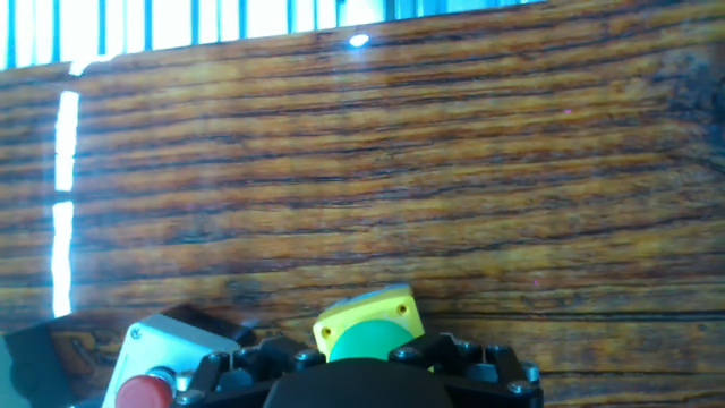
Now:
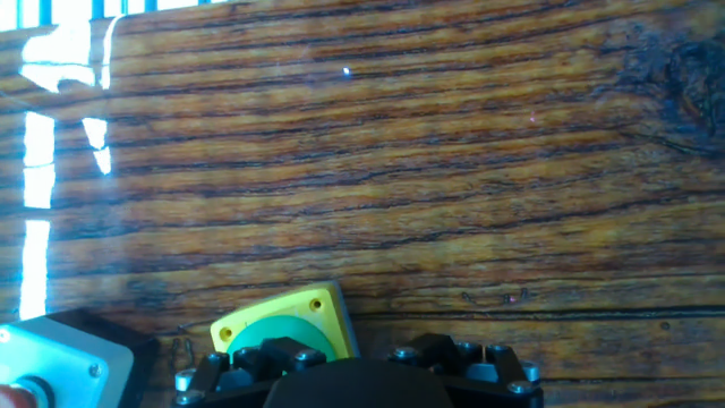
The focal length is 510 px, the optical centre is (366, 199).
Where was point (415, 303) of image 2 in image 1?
[479, 304]
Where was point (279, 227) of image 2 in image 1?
[357, 235]
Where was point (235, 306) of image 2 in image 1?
[320, 304]
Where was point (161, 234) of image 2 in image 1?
[255, 239]
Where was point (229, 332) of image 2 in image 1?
[328, 331]
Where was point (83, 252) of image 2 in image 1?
[186, 255]
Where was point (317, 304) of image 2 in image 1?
[403, 309]
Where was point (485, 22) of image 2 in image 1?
[547, 51]
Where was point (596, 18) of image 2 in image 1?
[651, 49]
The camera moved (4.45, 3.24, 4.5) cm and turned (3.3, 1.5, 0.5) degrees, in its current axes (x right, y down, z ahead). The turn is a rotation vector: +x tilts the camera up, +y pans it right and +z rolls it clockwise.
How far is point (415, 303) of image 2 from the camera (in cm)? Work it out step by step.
Match in image 1: (479, 304)
Lens distortion: small
Corrected for the turn = (479, 304) rotated by (-3.3, -1.5, -0.5) degrees = (468, 333)
Parallax in x = 468 - 415 = 53 px
Pixels from centre = 468 - 366 = 102 px
Depth = (focal length * move right - pixels from centre * move ahead) / parallax = (510 * 4.45 - 102 * 4.5) / 53 = (2269.5 - 459) / 53 = 1810.5 / 53 = 34.2 cm
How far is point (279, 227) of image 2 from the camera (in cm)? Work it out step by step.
Match in image 1: (357, 235)
Lens distortion: small
Corrected for the turn = (357, 235) rotated by (-3.3, -1.5, -0.5) degrees = (344, 265)
Parallax in x = 344 - 279 = 65 px
Pixels from centre = 344 - 366 = -22 px
Depth = (focal length * move right - pixels from centre * move ahead) / parallax = (510 * 4.45 - (-22) * 4.5) / 65 = (2269.5 - (-99)) / 65 = 2368.5 / 65 = 36.4 cm
